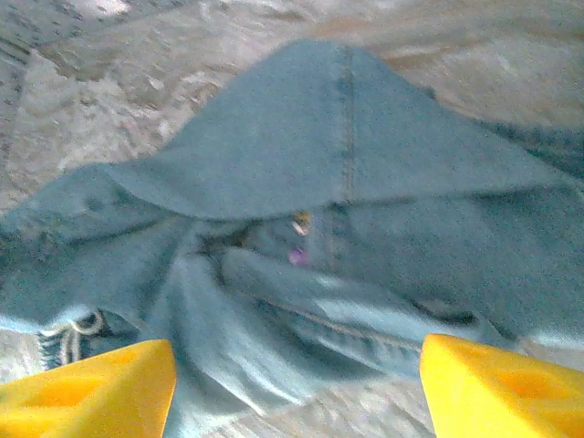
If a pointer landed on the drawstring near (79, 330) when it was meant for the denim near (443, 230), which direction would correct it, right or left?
right
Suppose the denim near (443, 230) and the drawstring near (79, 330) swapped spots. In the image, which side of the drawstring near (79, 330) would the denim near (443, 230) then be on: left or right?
left
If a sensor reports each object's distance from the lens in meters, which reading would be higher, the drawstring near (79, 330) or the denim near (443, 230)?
the drawstring
